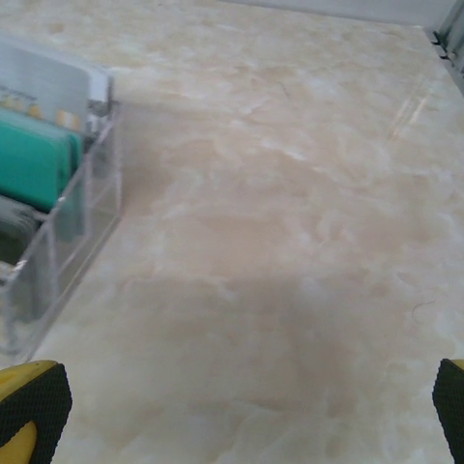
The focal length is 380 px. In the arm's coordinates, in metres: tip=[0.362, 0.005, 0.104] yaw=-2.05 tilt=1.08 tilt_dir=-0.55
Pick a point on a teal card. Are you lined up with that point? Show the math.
Teal card: pixel (10, 159)
Going straight down, the gripper lands at: (223, 437)
Error right in the picture ≈ -0.101 m
Error up in the picture ≈ 0.096 m
Picture right, in the arm's axes = (cos(yaw), sin(yaw)) = (cos(-2.05), sin(-2.05)) = (-0.461, -0.887)
Picture up, in the arm's axes = (-sin(yaw), cos(yaw)) = (0.887, -0.461)
Move = error right × picture right + error up × picture up = -0.101 × (-0.461, -0.887) + 0.096 × (0.887, -0.461) = (0.132, 0.045) m
Target = tip + move = (0.362, 0.005) + (0.132, 0.045) = (0.494, 0.050) m
Distance to move = √(0.132² + 0.045²) = 0.139 m
Lined up (within 0.02 m)? 0.139 ≥ 0.02, so no
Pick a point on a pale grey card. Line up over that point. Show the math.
Pale grey card: pixel (29, 72)
Going straight down, the gripper lands at: (223, 437)
Error right in the picture ≈ -0.101 m
Error up in the picture ≈ 0.136 m
Picture right, in the arm's axes = (cos(yaw), sin(yaw)) = (cos(-2.05), sin(-2.05)) = (-0.461, -0.887)
Picture up, in the arm's axes = (-sin(yaw), cos(yaw)) = (0.887, -0.461)
Move = error right × picture right + error up × picture up = -0.101 × (-0.461, -0.887) + 0.136 × (0.887, -0.461) = (0.167, 0.027) m
Target = tip + move = (0.362, 0.005) + (0.167, 0.027) = (0.529, 0.032) m
Distance to move = √(0.167² + 0.027²) = 0.169 m
Already lined up (within 0.02 m)? 0.169 ≥ 0.02, so no
